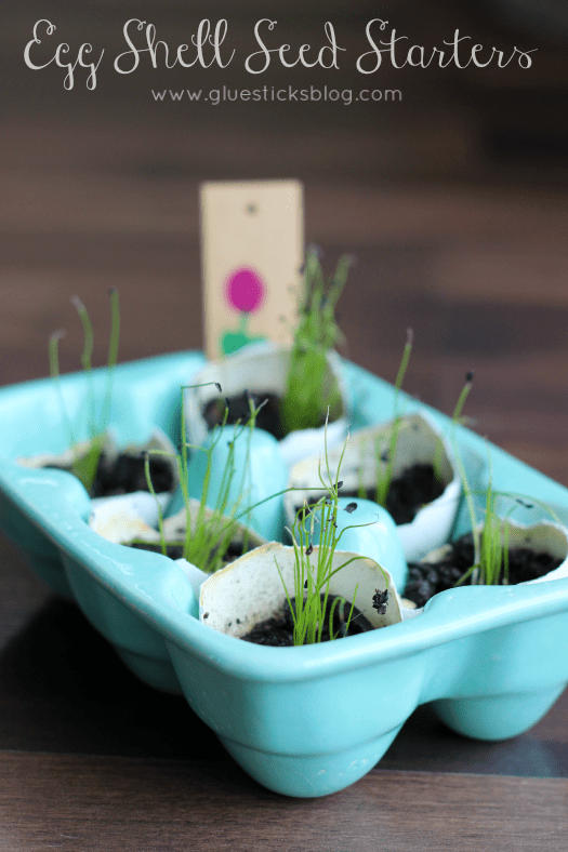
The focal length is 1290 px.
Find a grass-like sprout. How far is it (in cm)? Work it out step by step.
Pixel: (322, 566)
Endpoints: (312, 643), (327, 453)
Apparent span = sqrt((327 - 312)^2 + (643 - 453)^2) = 191 px
True span: about 3.9 cm
Distance from the camera = focal length * true span / apparent span = 1290 * 3.9 / 191 = 26.3 cm
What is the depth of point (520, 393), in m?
0.447
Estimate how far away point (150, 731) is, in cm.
28.7
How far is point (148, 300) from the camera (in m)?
0.538
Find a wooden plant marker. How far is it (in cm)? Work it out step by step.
Pixel: (251, 263)
Endpoints: (240, 347), (258, 181)
Apparent span = sqrt((258 - 240)^2 + (347 - 181)^2) = 167 px
True span: about 5.1 cm
Distance from the camera = focal length * true span / apparent span = 1290 * 5.1 / 167 = 39.4 cm
